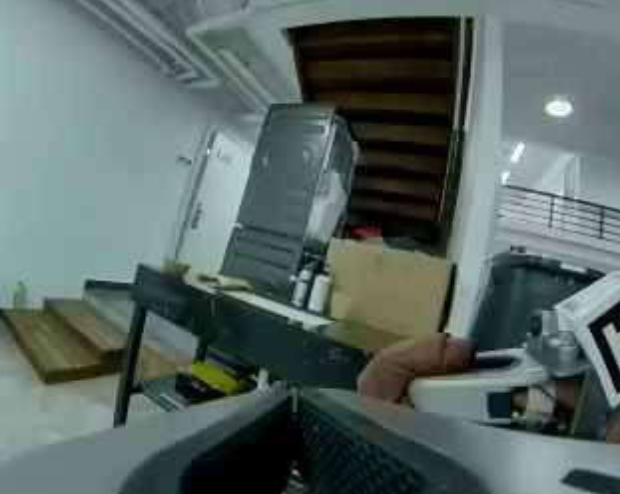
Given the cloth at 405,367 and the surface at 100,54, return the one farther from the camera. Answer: Farther: the surface at 100,54
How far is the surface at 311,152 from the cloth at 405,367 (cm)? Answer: About 167.9 cm apart.
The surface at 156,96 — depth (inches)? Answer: 103.2 in.
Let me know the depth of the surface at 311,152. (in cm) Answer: I'd estimate 175.1 cm.
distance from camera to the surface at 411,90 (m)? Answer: It's 2.238 m away.
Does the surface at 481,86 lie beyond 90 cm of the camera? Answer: Yes.
